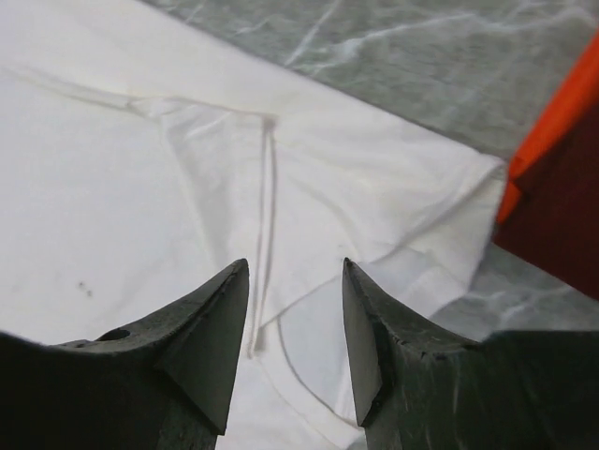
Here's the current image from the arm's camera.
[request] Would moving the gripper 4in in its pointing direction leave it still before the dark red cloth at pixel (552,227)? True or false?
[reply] False
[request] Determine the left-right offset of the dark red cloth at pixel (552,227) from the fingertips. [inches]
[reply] Right: 5.6in
